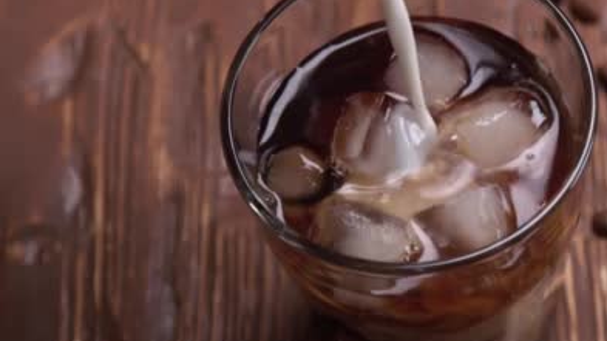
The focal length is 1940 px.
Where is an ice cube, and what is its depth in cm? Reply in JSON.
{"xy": [365, 232], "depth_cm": 45.0}
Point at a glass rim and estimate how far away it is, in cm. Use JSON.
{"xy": [400, 266], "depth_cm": 42.9}
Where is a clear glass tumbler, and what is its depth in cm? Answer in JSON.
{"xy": [437, 295], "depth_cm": 44.3}
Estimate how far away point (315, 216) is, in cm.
45.6
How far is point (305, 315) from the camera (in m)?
0.517
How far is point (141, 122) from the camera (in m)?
0.539
